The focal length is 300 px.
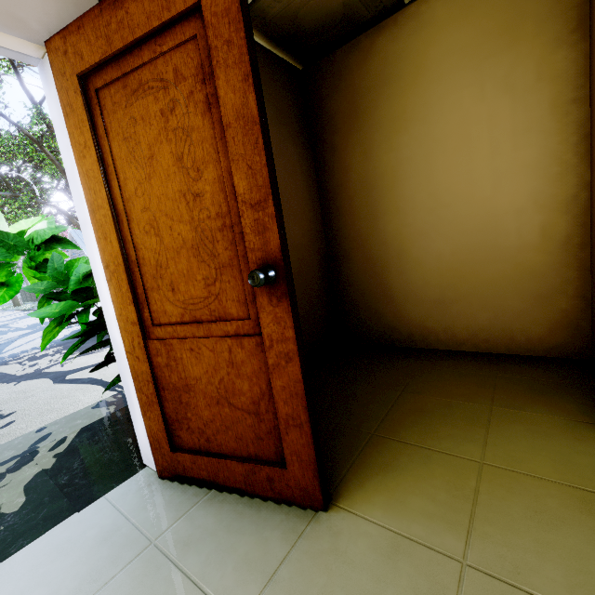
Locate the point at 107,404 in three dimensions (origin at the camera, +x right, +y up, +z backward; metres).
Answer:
(-2.00, -1.13, -3.13)

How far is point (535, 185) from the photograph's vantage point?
2051 mm

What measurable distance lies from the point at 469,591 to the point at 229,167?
5.14 ft

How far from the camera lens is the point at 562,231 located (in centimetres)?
202

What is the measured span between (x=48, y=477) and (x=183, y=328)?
1.38 m

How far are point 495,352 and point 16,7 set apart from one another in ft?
11.2

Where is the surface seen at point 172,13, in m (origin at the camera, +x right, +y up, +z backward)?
(-0.43, 0.98, -1.03)

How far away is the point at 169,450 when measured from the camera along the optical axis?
151 cm

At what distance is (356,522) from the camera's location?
116 centimetres

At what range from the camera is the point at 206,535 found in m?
1.21

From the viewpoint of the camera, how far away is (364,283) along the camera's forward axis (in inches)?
117

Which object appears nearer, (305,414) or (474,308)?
(305,414)

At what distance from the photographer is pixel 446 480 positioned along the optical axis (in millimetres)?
1285

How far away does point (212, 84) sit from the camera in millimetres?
1054

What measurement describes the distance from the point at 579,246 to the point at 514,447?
1475 millimetres

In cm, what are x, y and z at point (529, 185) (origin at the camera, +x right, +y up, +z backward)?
(161, 78, -207)

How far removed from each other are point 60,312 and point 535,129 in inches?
138

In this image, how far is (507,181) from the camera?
2.14 meters

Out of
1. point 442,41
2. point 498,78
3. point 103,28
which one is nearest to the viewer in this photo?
point 103,28

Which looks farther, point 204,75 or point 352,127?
point 352,127

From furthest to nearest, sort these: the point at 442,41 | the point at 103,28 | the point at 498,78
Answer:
the point at 442,41, the point at 498,78, the point at 103,28

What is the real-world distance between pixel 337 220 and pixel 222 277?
203 centimetres

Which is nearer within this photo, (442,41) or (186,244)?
(186,244)
